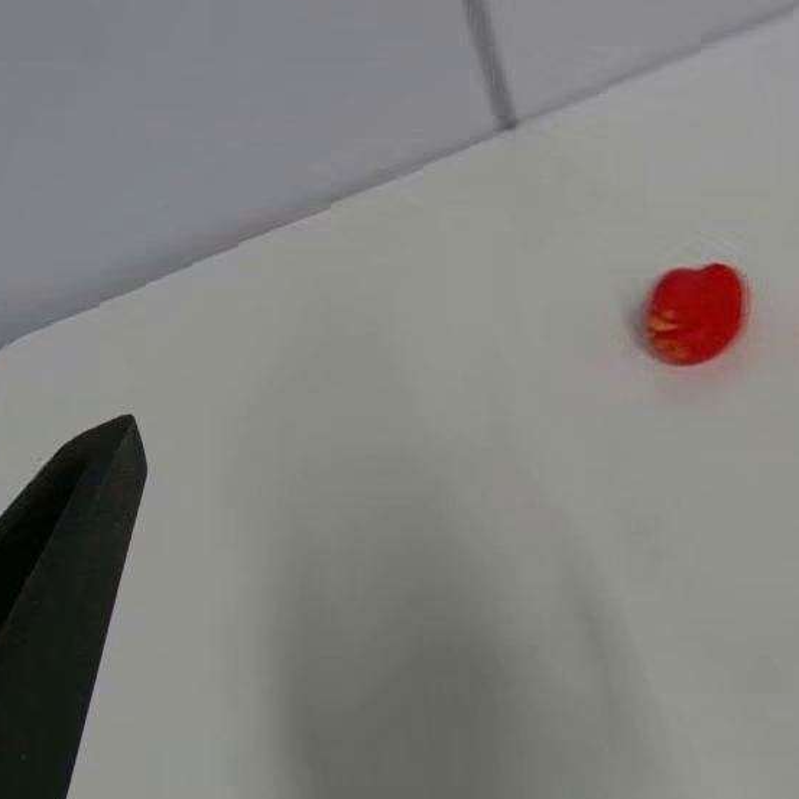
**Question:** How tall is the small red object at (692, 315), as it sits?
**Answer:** roughly 30 mm

